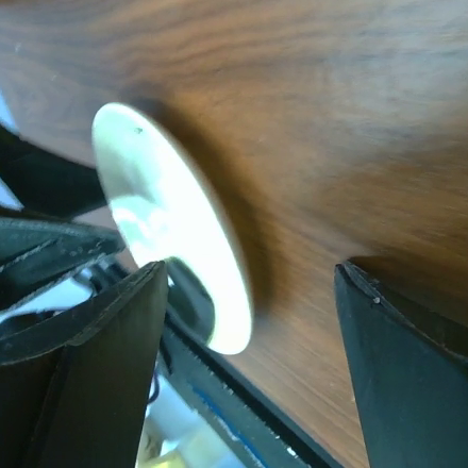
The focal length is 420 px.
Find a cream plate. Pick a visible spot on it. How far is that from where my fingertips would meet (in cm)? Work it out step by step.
Where the fingertips would meet: pixel (249, 269), depth: about 14.9 cm
Cream plate: pixel (167, 212), depth: about 25.3 cm
Ahead = object depth - fingertip depth = 25.3 - 14.9 = 10.4 cm
Right of the fingertips: about -5.0 cm
Down from the fingertips: about -2.2 cm
Straight-line distance = sqrt(ahead^2 + right^2 + down^2) = sqrt(10.4^2 + (-5.0)^2 + (-2.2)^2) = 11.7 cm
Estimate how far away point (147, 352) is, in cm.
12.4
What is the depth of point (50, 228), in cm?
21.7
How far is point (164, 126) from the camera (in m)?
0.212
